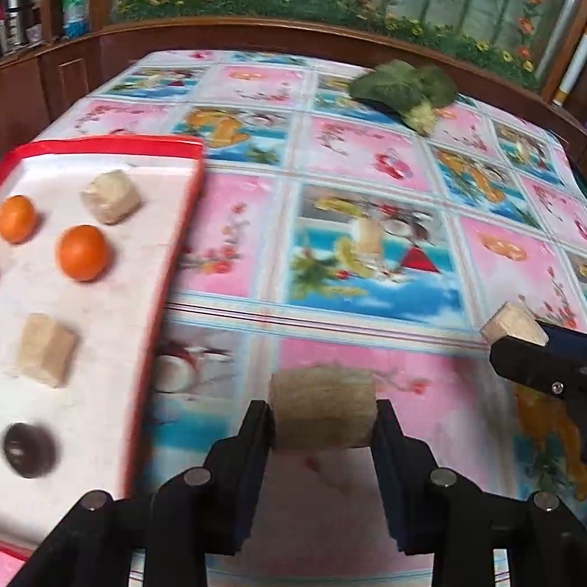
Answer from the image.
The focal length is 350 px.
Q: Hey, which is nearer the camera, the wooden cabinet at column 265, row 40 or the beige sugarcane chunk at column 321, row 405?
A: I'd say the beige sugarcane chunk.
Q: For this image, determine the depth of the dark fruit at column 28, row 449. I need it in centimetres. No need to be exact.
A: Its depth is about 11 centimetres.
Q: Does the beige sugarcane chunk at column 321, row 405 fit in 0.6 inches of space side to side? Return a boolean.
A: False
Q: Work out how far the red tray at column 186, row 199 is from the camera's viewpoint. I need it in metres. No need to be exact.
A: It's 0.20 metres away.
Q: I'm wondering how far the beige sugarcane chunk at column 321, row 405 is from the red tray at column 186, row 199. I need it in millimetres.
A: ~165 millimetres
